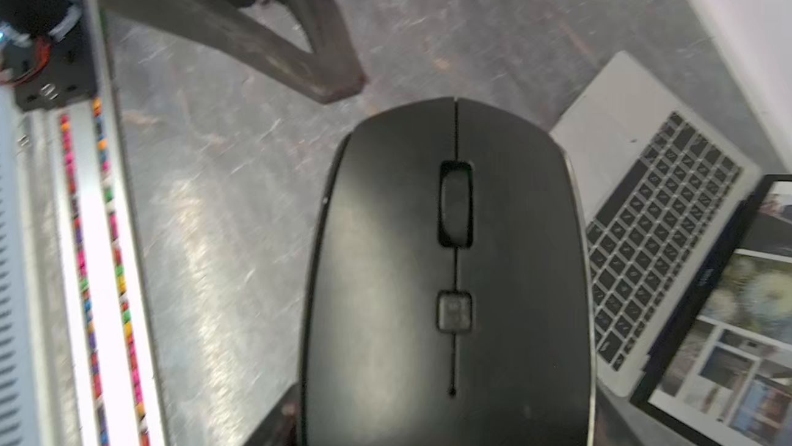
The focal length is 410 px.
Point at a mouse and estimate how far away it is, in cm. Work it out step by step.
Location: (445, 421)
Endpoints: (303, 325), (592, 325)
Apparent size = 592 - 303 = 289 px
True size ~ 5.5 cm
Depth = focal length * true size / apparent size = 410 * 5.5 / 289 = 7.8 cm
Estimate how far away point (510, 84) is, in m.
0.484
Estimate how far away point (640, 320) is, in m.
0.413
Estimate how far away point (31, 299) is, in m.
0.360
